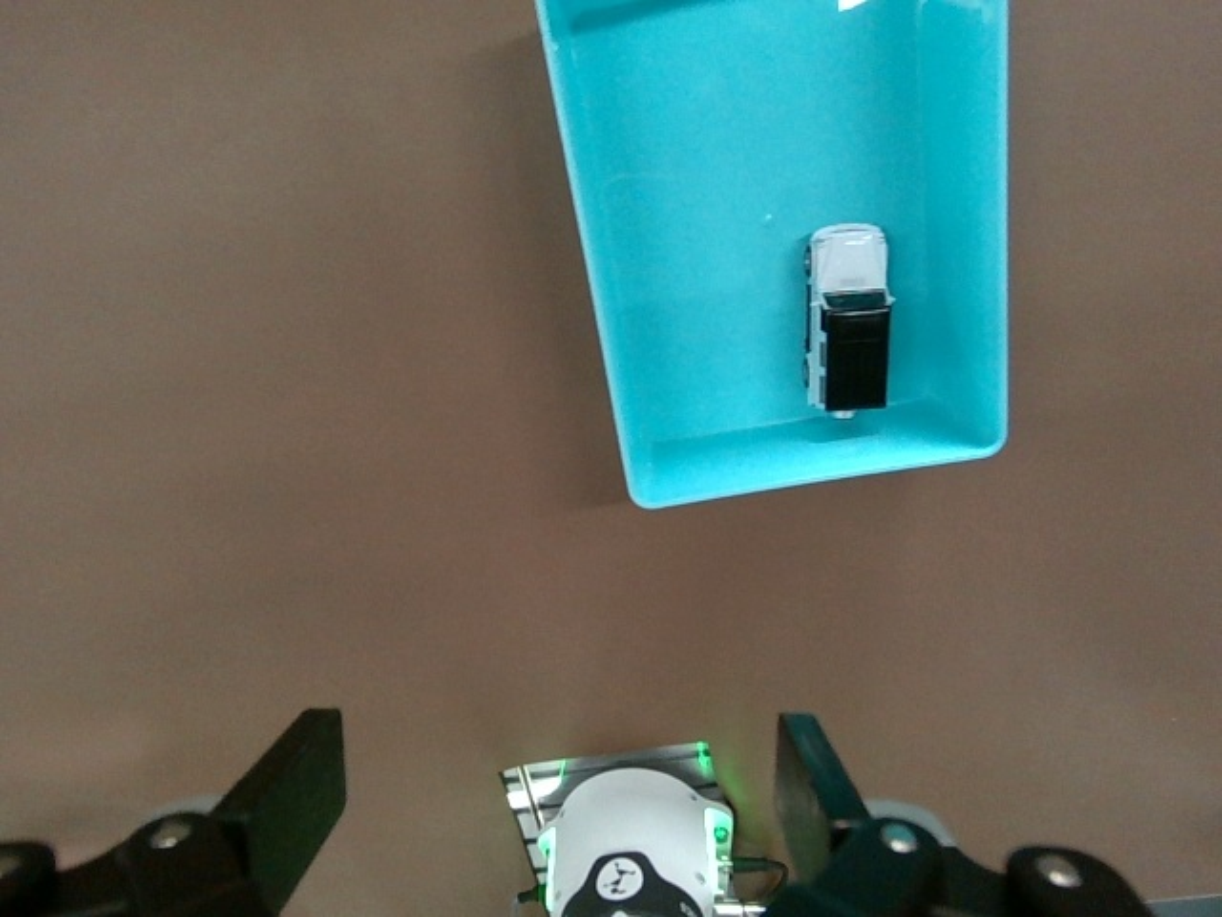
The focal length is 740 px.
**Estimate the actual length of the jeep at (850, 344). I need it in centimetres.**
13.0

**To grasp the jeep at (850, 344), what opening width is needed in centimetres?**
5.5

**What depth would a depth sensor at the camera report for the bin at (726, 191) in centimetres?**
51.3

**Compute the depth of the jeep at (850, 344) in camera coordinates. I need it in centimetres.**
49.7

